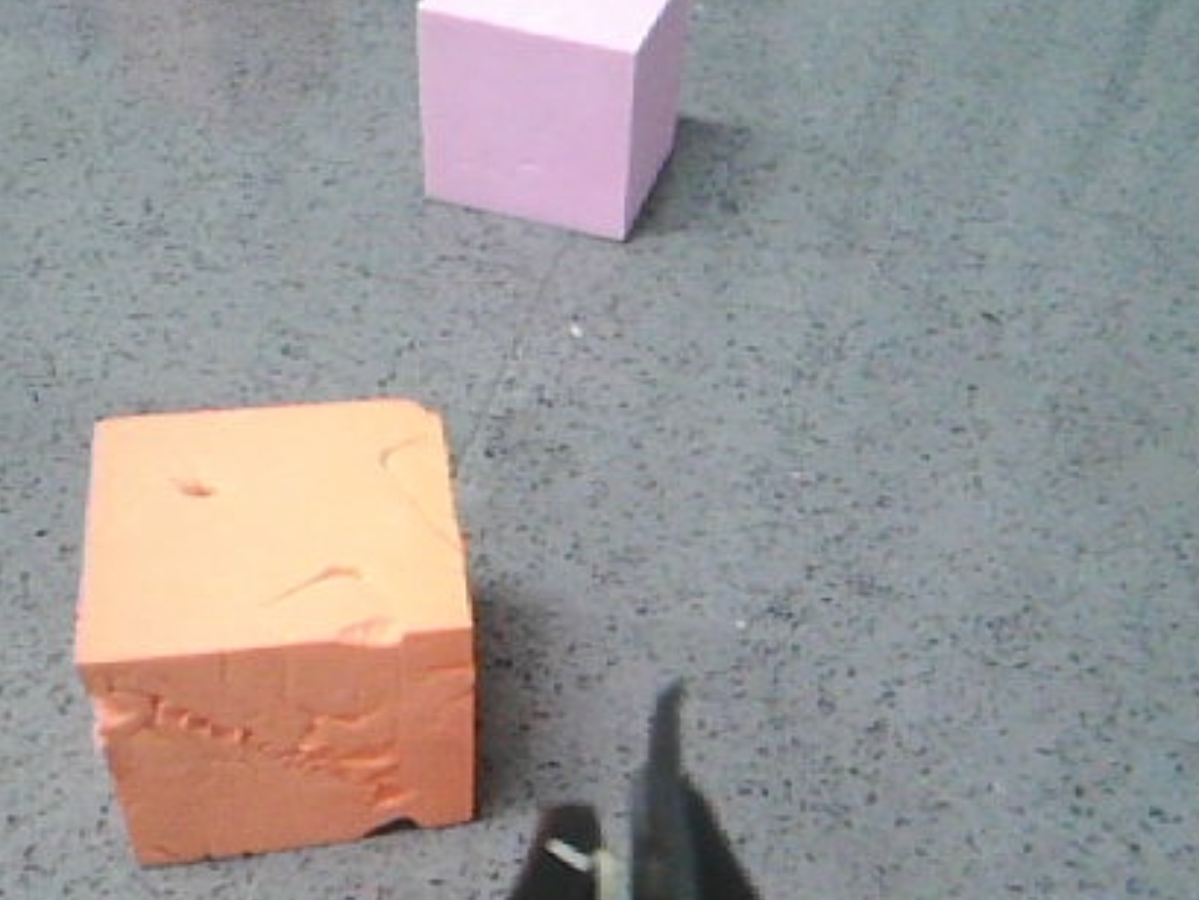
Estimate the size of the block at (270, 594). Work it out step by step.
True size ~ 8.2 cm
Edge pixels: (256, 410), (290, 845)
Size in pixels = sqrt((290 - 256)**2 + (845 - 410)**2) = 436 px
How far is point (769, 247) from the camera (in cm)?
42.8
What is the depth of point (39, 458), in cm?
34.5
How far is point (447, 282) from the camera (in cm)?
40.6
